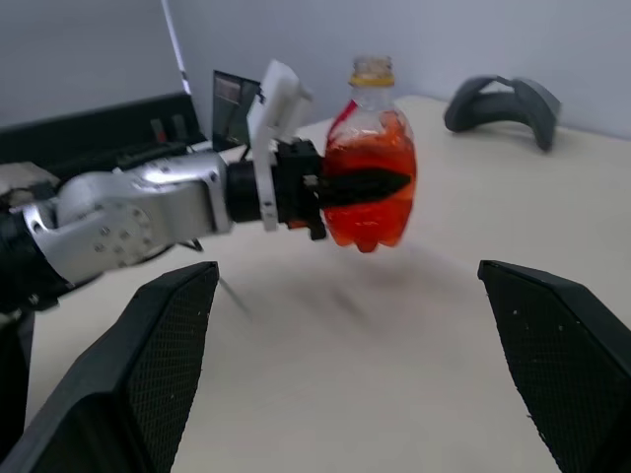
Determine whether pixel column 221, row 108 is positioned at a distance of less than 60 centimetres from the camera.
no

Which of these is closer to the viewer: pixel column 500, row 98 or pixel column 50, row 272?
pixel column 50, row 272

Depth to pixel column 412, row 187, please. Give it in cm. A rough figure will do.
30

